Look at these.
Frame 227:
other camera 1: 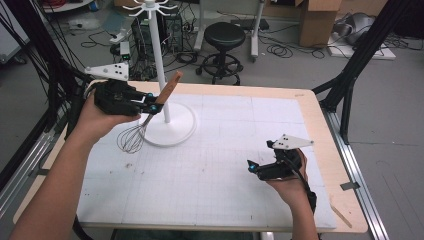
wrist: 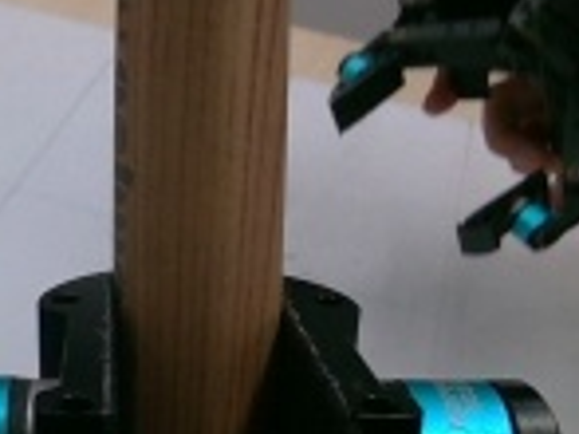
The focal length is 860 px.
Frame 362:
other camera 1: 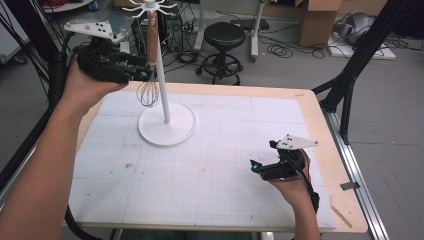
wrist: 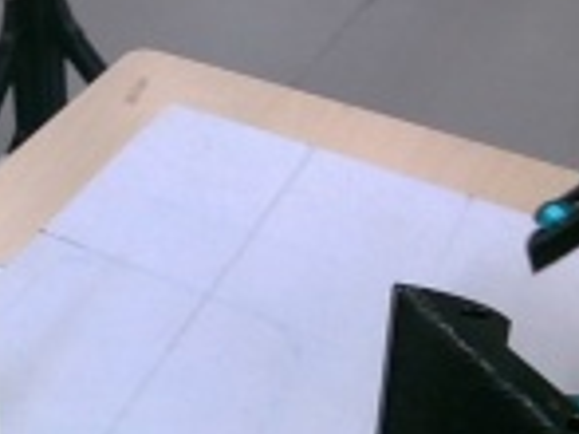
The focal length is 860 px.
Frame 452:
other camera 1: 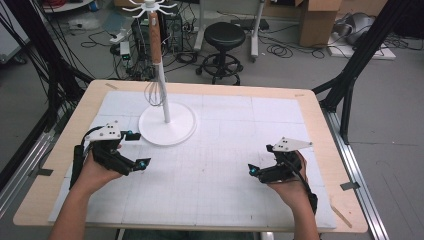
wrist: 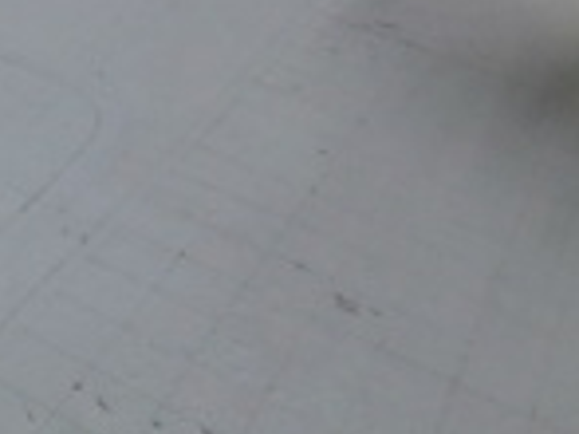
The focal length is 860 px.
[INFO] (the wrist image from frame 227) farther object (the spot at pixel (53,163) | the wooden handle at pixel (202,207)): The spot at pixel (53,163)
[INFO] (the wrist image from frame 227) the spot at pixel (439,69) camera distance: 45.3 cm
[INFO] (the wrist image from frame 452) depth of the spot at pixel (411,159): 36.3 cm
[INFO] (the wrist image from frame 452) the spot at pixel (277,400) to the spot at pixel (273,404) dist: 0.2 cm
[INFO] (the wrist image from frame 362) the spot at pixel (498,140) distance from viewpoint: 200.8 cm
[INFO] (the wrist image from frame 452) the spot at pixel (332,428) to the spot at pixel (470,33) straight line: 27.2 cm
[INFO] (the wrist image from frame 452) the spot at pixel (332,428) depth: 24.8 cm
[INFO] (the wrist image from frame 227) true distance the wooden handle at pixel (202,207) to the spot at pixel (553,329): 44.3 cm
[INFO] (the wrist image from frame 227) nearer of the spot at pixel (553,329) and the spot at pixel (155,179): The spot at pixel (155,179)
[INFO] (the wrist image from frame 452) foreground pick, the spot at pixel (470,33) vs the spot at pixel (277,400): The spot at pixel (277,400)
